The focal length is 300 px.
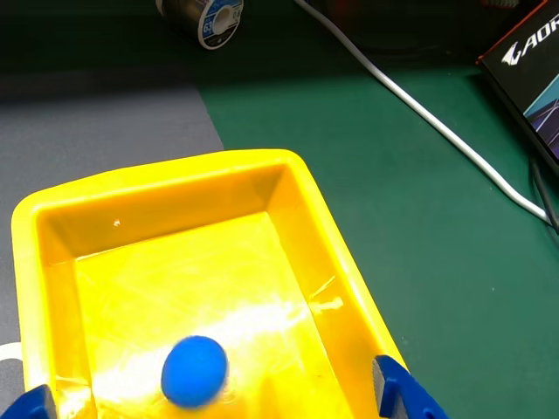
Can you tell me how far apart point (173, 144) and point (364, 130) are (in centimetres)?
17.7

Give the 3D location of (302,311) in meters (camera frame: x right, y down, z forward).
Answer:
(0.016, 0.062, 0.192)

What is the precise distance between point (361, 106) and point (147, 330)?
0.27 meters

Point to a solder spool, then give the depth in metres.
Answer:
(205,16), 0.247 metres

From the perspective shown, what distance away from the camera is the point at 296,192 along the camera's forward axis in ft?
0.58

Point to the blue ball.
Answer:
(194, 371)

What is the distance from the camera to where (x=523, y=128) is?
1.081ft

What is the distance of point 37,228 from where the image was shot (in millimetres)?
131

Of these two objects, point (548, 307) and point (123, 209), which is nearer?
point (123, 209)

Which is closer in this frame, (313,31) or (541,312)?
(541,312)

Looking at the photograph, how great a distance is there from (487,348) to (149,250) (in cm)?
24.3

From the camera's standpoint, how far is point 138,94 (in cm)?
24.1

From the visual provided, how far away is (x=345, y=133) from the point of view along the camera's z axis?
28.5cm

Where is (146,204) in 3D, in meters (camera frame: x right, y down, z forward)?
(-0.068, -0.005, 0.158)

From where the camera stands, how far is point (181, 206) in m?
0.17

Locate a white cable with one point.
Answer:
[423,113]

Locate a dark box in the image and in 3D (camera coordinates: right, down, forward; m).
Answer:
[533,71], at (0.274, -0.153, 0.320)

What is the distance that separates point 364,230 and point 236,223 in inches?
4.02

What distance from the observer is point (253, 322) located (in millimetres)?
183

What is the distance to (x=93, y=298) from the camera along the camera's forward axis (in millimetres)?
167

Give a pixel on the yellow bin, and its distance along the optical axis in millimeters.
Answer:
(301, 196), 174 millimeters

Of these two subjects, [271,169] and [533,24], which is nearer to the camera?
[271,169]
